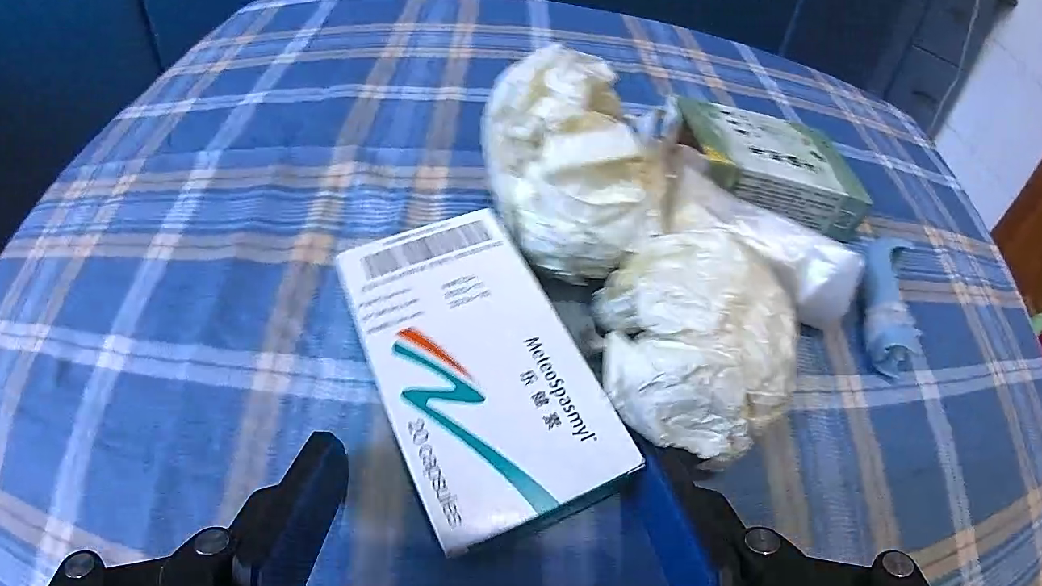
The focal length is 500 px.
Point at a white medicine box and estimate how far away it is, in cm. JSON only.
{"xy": [483, 375], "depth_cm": 11.7}
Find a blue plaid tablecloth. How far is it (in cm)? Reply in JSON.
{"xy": [180, 241], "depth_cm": 16.4}
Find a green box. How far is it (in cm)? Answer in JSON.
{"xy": [779, 156], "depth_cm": 16.4}
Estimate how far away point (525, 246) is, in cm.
13.7
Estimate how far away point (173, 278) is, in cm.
15.3
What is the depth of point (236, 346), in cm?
14.0
